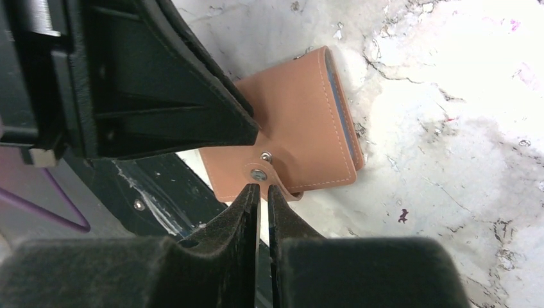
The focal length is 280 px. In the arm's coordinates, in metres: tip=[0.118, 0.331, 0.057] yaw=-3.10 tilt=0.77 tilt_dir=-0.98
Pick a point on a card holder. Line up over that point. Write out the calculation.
Card holder: at (303, 157)
Going straight down, the gripper lands at: (284, 177)
Gap right in the image: about 0.012 m
Gap up in the image: about 0.014 m
Image right, in the arm's axes = (cos(yaw), sin(yaw)) = (cos(-3.10), sin(-3.10)) = (-0.999, -0.042)
Image up, in the arm's axes = (-sin(yaw), cos(yaw)) = (0.042, -0.999)
Move = gap right * image right + gap up * image up = 0.012 * (-0.999, -0.042) + 0.014 * (0.042, -0.999) = (-0.011, -0.014) m
Goal = tip + move = (0.118, 0.331) + (-0.011, -0.014) = (0.107, 0.317) m
Distance to move = sqrt((-0.011)^2 + (-0.014)^2) = 0.018 m
Lined up before the move (within 0.02 m)? 0.018 < 0.02, so yes
